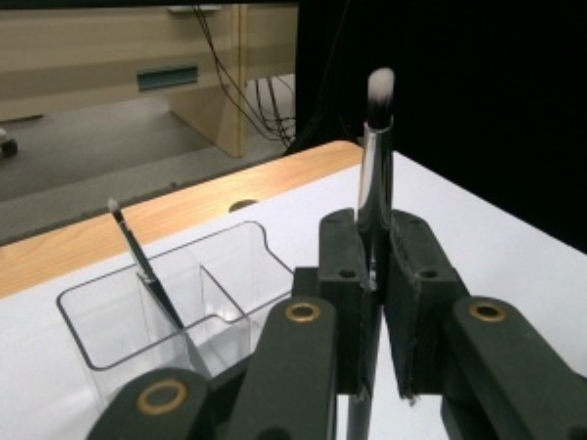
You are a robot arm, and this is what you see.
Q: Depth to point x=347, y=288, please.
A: approximately 3.1 inches
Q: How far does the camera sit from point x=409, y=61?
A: approximately 52.5 inches
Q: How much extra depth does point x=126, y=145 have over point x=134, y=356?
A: approximately 64.3 inches
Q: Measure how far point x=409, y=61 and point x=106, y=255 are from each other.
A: approximately 46.7 inches
